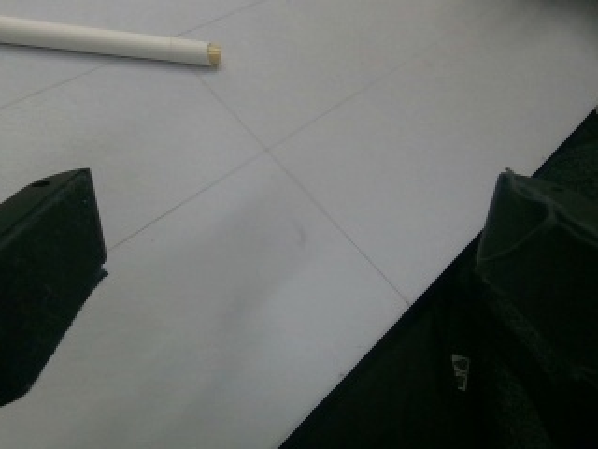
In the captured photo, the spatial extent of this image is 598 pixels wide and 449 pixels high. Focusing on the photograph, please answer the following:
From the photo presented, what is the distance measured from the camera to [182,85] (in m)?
0.220

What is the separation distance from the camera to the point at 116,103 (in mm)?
204

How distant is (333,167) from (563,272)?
16.0 centimetres

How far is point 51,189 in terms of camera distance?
0.074 m

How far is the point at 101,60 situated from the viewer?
0.212 metres

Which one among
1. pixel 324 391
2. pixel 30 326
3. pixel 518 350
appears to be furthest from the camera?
pixel 518 350

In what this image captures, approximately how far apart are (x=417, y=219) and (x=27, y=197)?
19.3cm

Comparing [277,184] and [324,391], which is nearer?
[324,391]

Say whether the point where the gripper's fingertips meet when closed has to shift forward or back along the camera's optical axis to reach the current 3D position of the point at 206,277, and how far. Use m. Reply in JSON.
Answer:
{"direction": "forward", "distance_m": 0.071}

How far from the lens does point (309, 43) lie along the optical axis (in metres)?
0.262

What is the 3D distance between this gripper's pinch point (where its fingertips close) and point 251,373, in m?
0.091

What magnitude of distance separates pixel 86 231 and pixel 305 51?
21.4 centimetres

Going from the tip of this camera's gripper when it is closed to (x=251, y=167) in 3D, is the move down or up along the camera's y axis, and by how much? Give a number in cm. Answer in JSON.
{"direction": "up", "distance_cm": 2.5}

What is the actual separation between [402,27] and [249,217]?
195 millimetres

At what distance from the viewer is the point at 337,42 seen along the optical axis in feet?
0.885

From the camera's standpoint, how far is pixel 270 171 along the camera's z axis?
212 mm

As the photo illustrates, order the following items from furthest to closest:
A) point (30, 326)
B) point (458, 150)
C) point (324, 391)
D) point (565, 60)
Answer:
1. point (565, 60)
2. point (458, 150)
3. point (324, 391)
4. point (30, 326)

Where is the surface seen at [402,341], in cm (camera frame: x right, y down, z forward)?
(5.9, 6.8, 24.0)

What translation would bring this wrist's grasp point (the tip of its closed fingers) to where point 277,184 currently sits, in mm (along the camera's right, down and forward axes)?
(-7, -16, 103)

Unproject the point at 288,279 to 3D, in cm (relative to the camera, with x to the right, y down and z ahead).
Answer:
(-0.5, 2.6, 19.0)

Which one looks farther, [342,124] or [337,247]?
[342,124]

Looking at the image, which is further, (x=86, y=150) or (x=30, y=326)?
(x=86, y=150)

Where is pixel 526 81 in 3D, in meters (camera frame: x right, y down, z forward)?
(0.164, -0.104, 0.308)

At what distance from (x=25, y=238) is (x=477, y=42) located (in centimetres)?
33.5

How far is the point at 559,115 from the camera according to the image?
0.302m

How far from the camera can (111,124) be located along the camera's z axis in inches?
7.77

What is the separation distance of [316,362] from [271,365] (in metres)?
0.020
